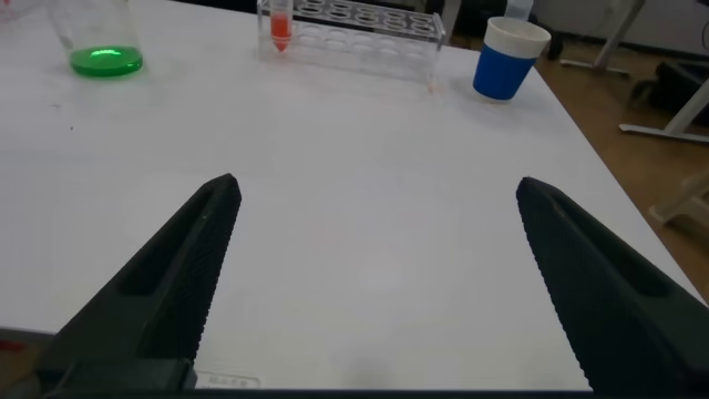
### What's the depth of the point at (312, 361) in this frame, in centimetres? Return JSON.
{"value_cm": 21.9}

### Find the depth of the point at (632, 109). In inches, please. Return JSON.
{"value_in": 91.4}

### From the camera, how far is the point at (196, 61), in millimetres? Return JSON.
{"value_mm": 463}

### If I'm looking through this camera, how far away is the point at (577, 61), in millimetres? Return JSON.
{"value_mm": 2823}

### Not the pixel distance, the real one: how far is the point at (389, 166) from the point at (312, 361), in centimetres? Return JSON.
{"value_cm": 20.7}

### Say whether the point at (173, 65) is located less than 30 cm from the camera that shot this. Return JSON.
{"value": false}

